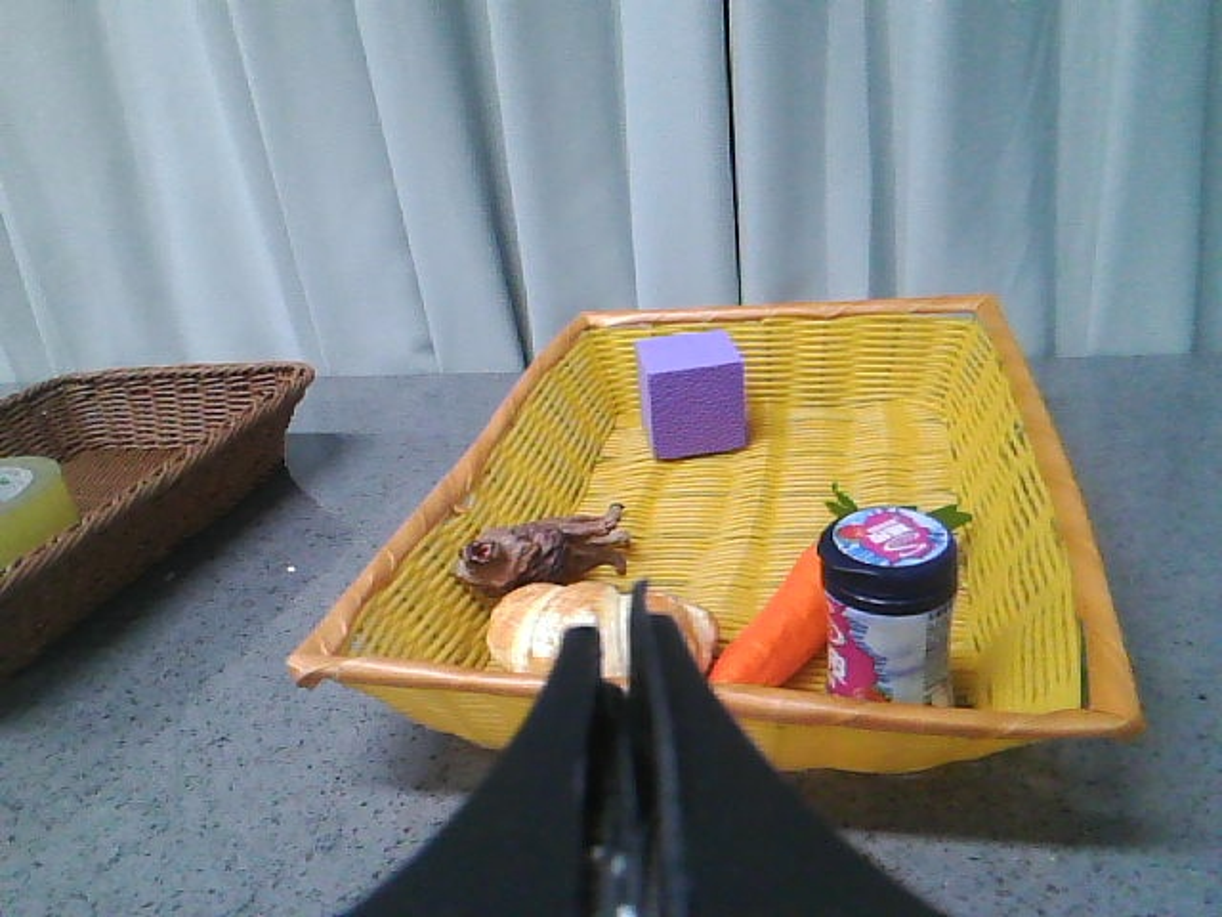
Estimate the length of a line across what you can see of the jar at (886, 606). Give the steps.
Real size: about 4.2 cm
Edge pixels: (829, 606), (951, 606)
Size in pixels = 951 - 829 = 122 px
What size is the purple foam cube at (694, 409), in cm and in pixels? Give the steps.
Real size: about 8.1 cm
Edge pixels: (687, 332), (699, 454)
Size in pixels = sqrt((699 - 687)^2 + (454 - 332)^2) = 123 px
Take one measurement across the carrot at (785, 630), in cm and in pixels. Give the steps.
Real size: about 2.7 cm
Edge pixels: (760, 610), (814, 653)
Size in pixels = sqrt((814 - 760)^2 + (653 - 610)^2) = 69 px
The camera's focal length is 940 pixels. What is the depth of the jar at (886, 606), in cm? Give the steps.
Distance from the camera = focal length * real size / size in pixels = 940 * 4.2 / 122 = 32.4 cm
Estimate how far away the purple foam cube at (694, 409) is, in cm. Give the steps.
Distance from the camera = focal length * real size / size in pixels = 940 * 8.1 / 123 = 61.9 cm
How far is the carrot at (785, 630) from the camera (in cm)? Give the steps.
Distance from the camera = focal length * real size / size in pixels = 940 * 2.7 / 69 = 36.8 cm
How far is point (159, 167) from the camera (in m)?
0.847
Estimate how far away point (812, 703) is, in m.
0.302
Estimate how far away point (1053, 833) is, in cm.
32.2
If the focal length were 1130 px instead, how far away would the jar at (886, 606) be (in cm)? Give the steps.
Distance from the camera = focal length * real size / size in pixels = 1130 * 4.2 / 122 = 38.9 cm
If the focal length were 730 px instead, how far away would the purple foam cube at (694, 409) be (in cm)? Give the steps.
Distance from the camera = focal length * real size / size in pixels = 730 * 8.1 / 123 = 48.1 cm
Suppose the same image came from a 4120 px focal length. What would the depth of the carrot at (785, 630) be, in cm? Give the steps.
Distance from the camera = focal length * real size / size in pixels = 4120 * 2.7 / 69 = 161.2 cm
